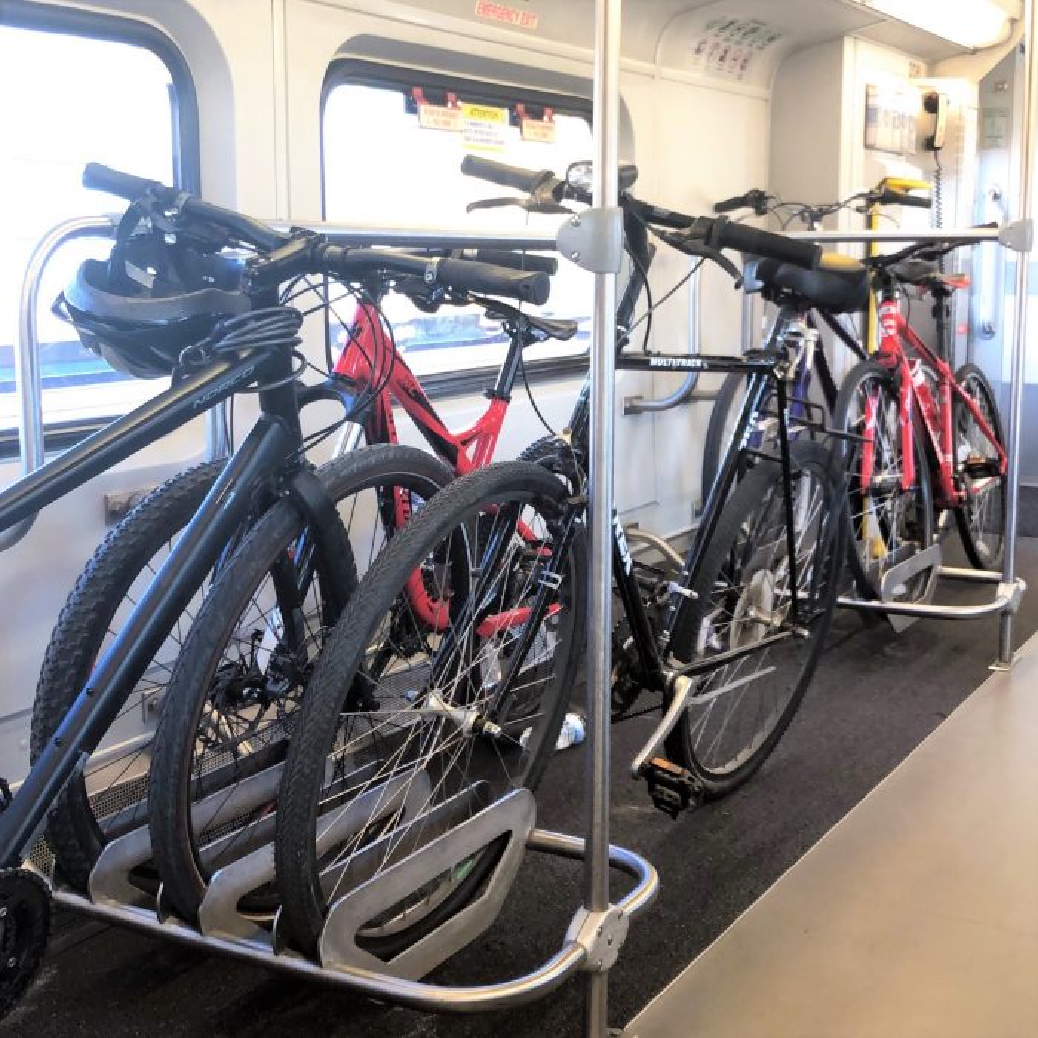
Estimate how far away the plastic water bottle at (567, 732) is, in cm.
273.7
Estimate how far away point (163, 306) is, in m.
1.746
